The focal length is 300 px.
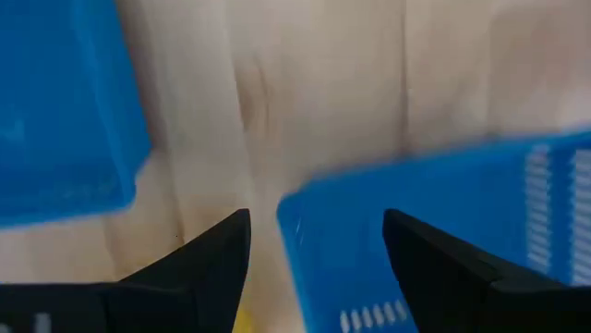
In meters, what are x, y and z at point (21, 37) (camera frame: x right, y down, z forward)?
(-0.137, -0.066, 0.151)

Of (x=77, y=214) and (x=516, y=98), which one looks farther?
(x=516, y=98)

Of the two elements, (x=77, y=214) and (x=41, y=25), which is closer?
(x=77, y=214)

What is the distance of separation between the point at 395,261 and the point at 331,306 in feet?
0.386

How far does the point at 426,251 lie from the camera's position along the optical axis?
8.0 cm

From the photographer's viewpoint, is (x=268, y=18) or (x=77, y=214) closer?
(x=77, y=214)

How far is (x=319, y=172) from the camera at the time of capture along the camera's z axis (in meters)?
0.175

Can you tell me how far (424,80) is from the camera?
0.538 ft

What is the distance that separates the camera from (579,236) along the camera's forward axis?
192 mm

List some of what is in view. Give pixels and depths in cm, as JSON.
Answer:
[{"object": "blue basket", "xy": [471, 199], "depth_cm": 18.3}]

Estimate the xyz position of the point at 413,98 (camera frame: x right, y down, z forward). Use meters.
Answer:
(0.067, -0.039, 0.166)

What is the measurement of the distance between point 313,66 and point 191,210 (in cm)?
10.8

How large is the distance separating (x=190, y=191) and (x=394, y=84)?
130 mm

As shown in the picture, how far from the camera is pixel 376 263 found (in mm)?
191

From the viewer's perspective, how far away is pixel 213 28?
0.154 meters

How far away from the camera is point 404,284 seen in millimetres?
92

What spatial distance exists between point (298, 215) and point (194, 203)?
62 millimetres

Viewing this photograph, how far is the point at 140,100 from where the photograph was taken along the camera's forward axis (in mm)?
161
